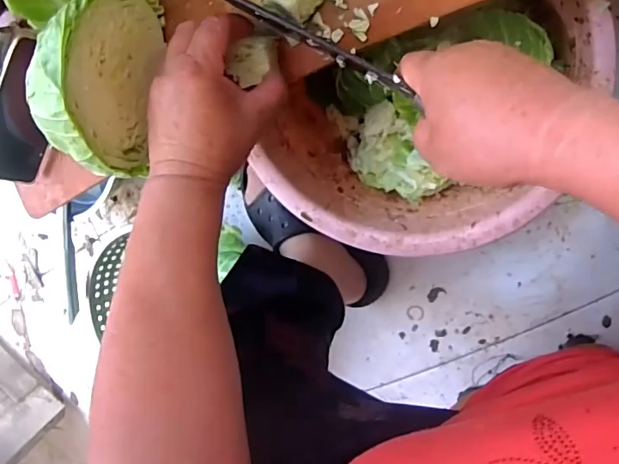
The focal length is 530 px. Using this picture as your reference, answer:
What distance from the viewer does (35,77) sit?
0.322m

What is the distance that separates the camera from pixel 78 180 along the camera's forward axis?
0.504m

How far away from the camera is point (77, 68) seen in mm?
324

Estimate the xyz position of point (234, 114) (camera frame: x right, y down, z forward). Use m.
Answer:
(-0.051, -0.074, 0.340)

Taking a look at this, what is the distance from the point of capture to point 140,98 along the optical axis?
1.287ft

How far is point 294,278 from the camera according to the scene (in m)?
0.532

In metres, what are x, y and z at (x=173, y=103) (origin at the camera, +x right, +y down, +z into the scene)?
(-0.091, -0.079, 0.327)

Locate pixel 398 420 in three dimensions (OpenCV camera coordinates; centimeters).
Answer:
(6.4, 15.2, 40.2)

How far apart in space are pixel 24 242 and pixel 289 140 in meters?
0.652

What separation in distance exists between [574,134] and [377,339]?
0.588 m

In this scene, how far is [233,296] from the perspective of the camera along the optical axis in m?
0.468

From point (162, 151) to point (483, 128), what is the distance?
0.208 m

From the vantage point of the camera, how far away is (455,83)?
0.246m

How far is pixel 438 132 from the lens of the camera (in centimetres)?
26.1

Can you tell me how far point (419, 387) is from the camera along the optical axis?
30.30 inches
